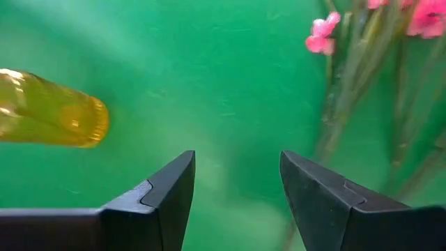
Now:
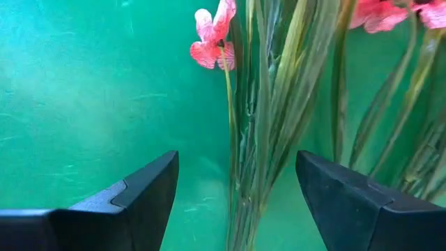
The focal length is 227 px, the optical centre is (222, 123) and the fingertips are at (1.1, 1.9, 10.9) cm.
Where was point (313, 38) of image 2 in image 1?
[384, 30]
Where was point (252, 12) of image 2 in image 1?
[348, 22]
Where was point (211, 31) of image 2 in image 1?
[321, 29]
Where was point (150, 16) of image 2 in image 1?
[286, 25]
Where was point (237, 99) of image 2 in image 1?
[333, 70]
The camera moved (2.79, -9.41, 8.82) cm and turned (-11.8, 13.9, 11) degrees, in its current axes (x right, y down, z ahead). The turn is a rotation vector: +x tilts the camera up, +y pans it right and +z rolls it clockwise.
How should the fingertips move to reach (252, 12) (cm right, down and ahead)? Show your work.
Match in image 1: (348, 22)
Lens distortion: small
With the camera's turn undone = (348, 22) rotated by (11.8, -13.9, -11) degrees = (269, -46)
Disparity in y = -46 − 12 = -58 px
Pixels from centre = -46 − 123 = -169 px
Depth = (focal length × move down − pixels from centre × move ahead) / disparity = (227 × (-9.41) − (-169) × 8.82) / (-58) = (-2136.07 − (-1490.58)) / (-58) = -645.49 / (-58) = 11.1 cm
Right of the camera = (x − centre x) × depth / focal length = (252 − 222) × 11.1 / 227 = 1.5 cm
Down from the camera = (y − centre y) × depth / focal length = (12 − 123) × 11.1 / 227 = -5.4 cm
Offset = (right, down, depth) − fingertips = (1.5, -5.4, 11.1) − (1.1, 1.9, 10.9) = (0.4, -7.3, 0.2) cm
Between the fingers? no
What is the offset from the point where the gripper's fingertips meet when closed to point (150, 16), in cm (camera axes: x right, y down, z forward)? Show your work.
Match in image 1: (286, 25)
Lens distortion: small
With the camera's turn undone = (286, 25) rotated by (11.8, -13.9, -11) degrees = (208, -39)
Disparity in x = 208 − 150 = 58 px
Pixels from centre = 208 − 222 = -14 px
Depth = (focal length × move right − pixels from centre × move ahead) / disparity = (227 × 2.79 − (-14) × 8.82) / 58 = (633.33 − (-123.48)) / 58 = 756.81 / 58 = 13.0 cm
Right of the camera = (x − centre x) × depth / focal length = (150 − 222) × 13.0 / 227 = -4.1 cm
Down from the camera = (y − centre y) × depth / focal length = (16 − 123) × 13.0 / 227 = -6.1 cm
Offset = (right, down, depth) − fingertips = (-4.1, -6.1, 13.0) − (1.1, 1.9, 10.9) = (-5.2, -8.0, 2.1) cm
Between the fingers? no
